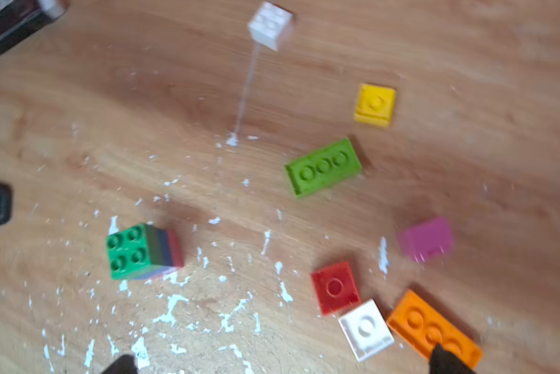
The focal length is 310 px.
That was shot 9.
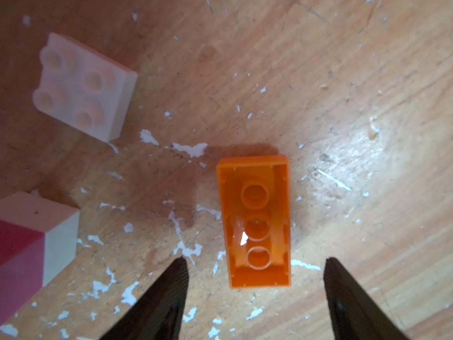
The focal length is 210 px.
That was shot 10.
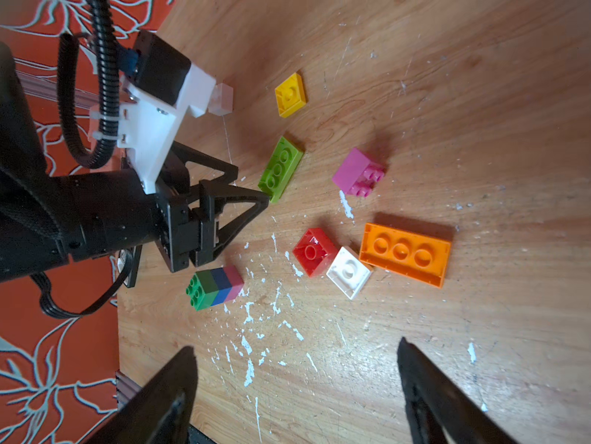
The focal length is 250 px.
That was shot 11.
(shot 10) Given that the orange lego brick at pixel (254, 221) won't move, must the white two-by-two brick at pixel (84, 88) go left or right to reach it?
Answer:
right
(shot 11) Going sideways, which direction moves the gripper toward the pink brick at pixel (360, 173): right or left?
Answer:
right
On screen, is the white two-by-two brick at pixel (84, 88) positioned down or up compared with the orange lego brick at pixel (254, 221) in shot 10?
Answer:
up
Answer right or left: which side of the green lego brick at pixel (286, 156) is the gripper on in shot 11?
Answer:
right
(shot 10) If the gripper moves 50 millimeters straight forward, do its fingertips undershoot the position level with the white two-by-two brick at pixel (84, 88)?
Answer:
nope
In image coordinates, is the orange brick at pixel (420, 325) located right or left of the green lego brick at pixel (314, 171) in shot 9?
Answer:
right
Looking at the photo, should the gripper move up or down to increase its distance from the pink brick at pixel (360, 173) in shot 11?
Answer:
down
